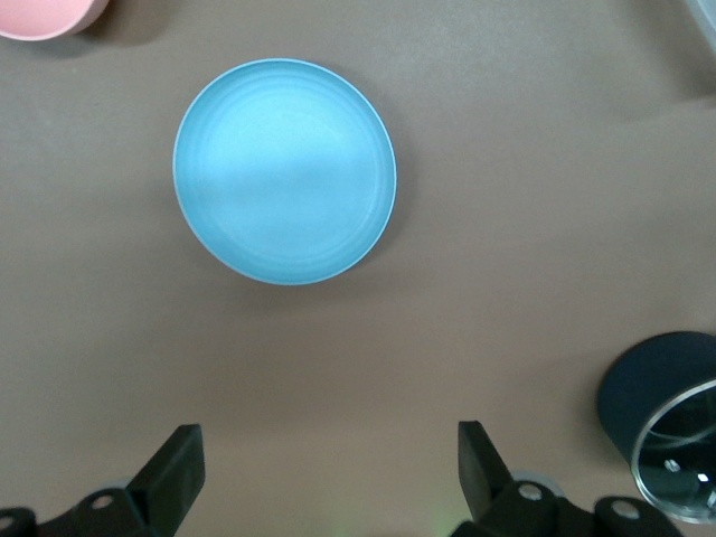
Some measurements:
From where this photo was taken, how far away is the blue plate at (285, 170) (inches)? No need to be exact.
The blue plate at (285, 170) sits about 16in away.
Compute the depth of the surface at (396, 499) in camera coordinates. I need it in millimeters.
Looks like 540mm.
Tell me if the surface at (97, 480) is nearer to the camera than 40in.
Yes.
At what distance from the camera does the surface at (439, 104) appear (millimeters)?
The surface at (439, 104) sits about 382mm away.
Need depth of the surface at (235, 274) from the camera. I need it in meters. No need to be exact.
Looks like 0.45m.
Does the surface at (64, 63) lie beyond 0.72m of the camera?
No.
